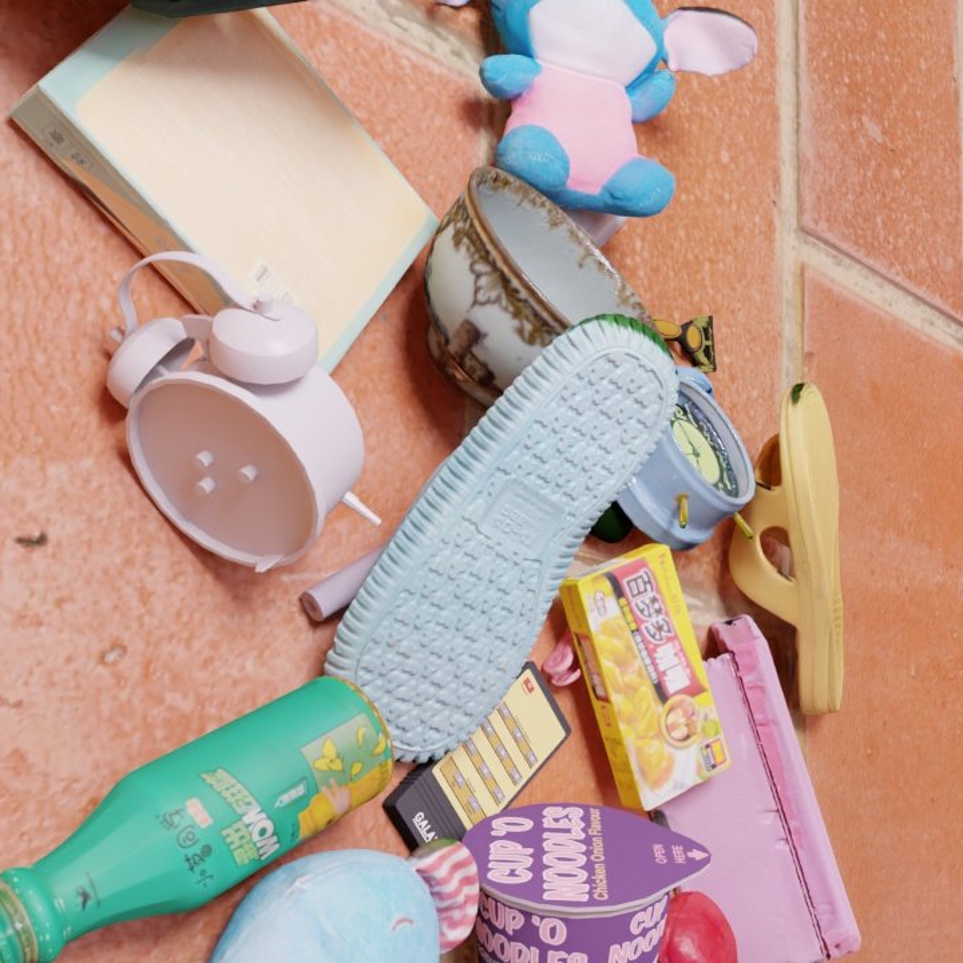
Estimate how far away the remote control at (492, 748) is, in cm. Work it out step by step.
Opposite edges: (403, 840), (555, 698)
Actual span parallel to the image plane: about 12.1 cm
Span in the image = sqrt((555 - 403)^2 + (840 - 698)^2) = 208 px
Focal length: about 1230 px
Depth = focal length * actual span / span in the image = 1230 * 12.1 / 208 = 71.6 cm
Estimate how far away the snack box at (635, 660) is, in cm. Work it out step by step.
Opposite edges: (611, 561), (678, 796)
Actual span parallel to the image plane: about 15.5 cm
Span in the image = sqrt((678 - 611)^2 + (796 - 561)^2) = 244 px
Depth = focal length * actual span / span in the image = 1230 * 15.5 / 244 = 78.1 cm
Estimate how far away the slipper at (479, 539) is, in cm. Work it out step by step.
Opposite edges: (654, 335), (394, 757)
Actual span parallel to the image plane: about 26.7 cm
Span in the image = sqrt((654 - 394)^2 + (757 - 335)^2) = 496 px
Depth = focal length * actual span / span in the image = 1230 * 26.7 / 496 = 66.2 cm
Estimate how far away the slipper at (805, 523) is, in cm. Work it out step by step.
Opposite edges: (797, 382), (809, 717)
Actual span parallel to the image plane: about 24.7 cm
Span in the image = sqrt((809 - 797)^2 + (717 - 382)^2) = 335 px
Depth = focal length * actual span / span in the image = 1230 * 24.7 / 335 = 90.7 cm
